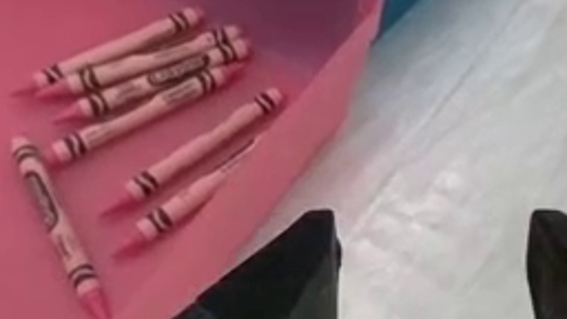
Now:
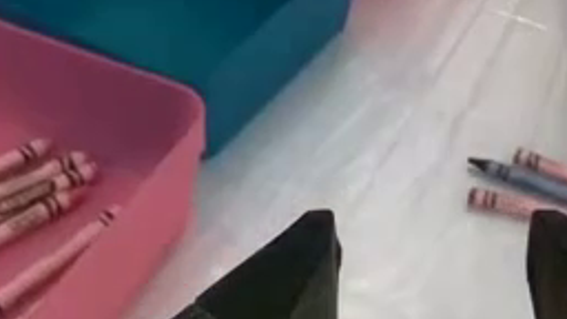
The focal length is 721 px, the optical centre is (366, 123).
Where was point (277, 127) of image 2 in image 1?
[439, 18]
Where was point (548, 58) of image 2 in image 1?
out of view
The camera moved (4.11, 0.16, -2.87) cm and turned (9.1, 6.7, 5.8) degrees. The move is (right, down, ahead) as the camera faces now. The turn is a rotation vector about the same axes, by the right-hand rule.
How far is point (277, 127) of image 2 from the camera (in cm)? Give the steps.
Same point in image 1: (439, 18)
Lens distortion: small
Without the rotation = (439, 18) rotated by (-9.1, -6.7, -5.8) degrees = (349, 131)
Disparity in x = 349 − 277 = 72 px
Pixels from centre = 349 − 366 = -17 px
Depth = (focal length × move right − pixels from centre × move ahead) / disparity = (721 × 4.11 − (-17) × (-2.87)) / 72 = (2963.31 − 48.79) / 72 = 2914.52 / 72 = 40.5 cm
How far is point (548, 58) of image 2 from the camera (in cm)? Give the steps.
Same point in image 1: out of view, so can't triangulate
Depth ≈ 49.0 cm
